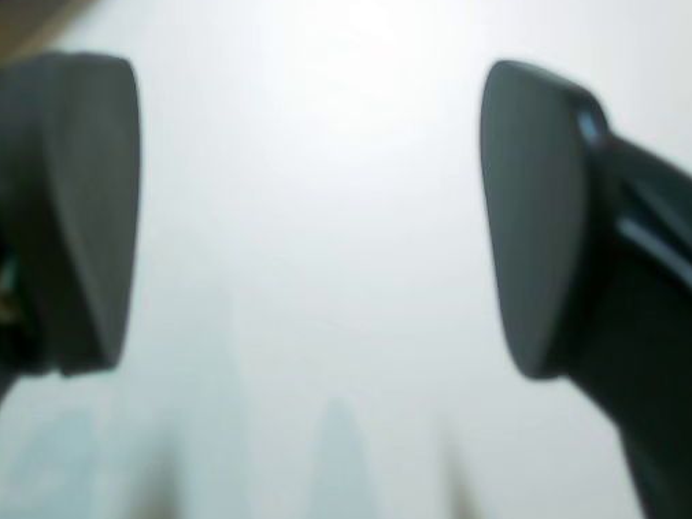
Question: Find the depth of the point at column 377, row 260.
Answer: Depth: 0.175 m.

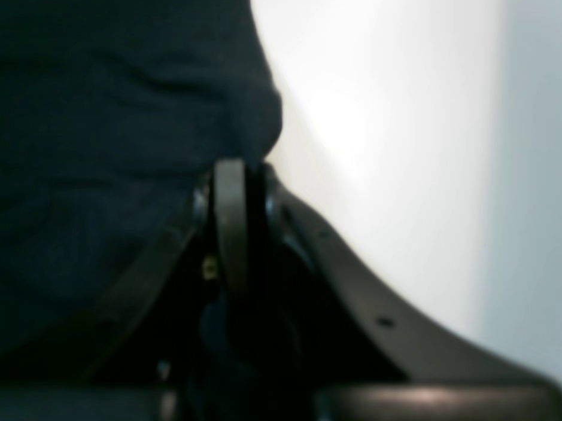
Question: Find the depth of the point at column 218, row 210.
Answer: Depth: 0.099 m.

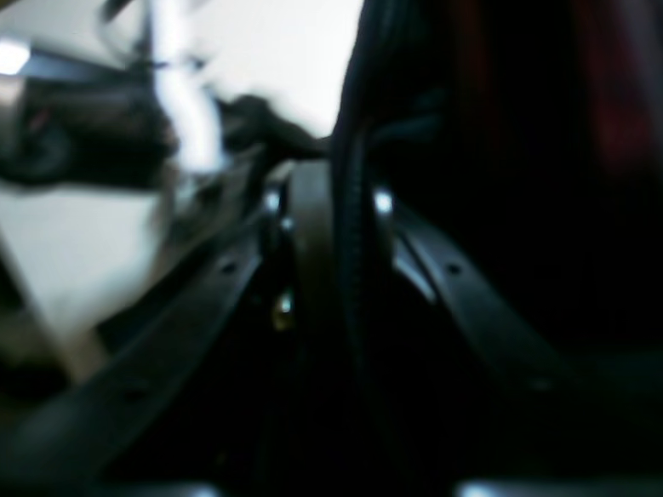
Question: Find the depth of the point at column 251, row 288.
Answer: Depth: 0.081 m.

